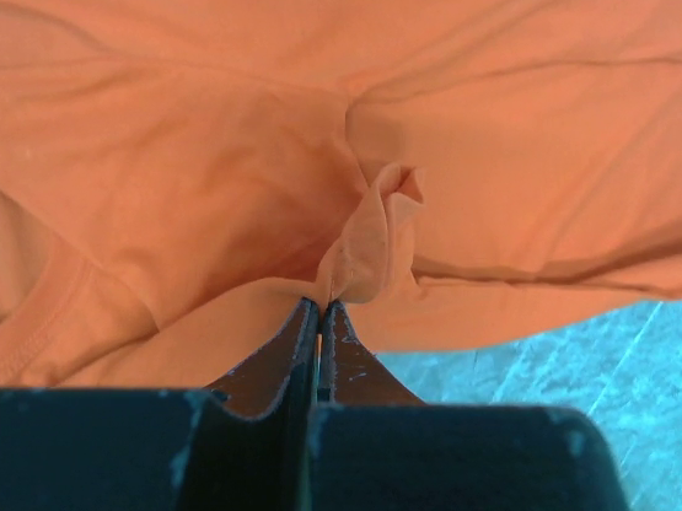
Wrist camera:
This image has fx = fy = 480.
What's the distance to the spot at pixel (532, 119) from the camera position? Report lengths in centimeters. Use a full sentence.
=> The spot at pixel (532, 119) is at a depth of 32.1 cm.
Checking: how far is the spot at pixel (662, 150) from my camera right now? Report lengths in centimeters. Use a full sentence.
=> The spot at pixel (662, 150) has a depth from the camera of 35.9 cm.
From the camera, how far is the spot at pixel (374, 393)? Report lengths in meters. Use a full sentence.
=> Seen from the camera, the spot at pixel (374, 393) lies at a depth of 0.079 m.
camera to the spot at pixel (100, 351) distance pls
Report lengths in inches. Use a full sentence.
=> The spot at pixel (100, 351) appears at a camera distance of 11.1 in.
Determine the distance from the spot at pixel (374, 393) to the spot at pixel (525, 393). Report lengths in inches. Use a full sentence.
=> The straight-line distance between the spot at pixel (374, 393) and the spot at pixel (525, 393) is 14.1 in.
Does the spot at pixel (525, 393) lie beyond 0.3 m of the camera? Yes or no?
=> yes
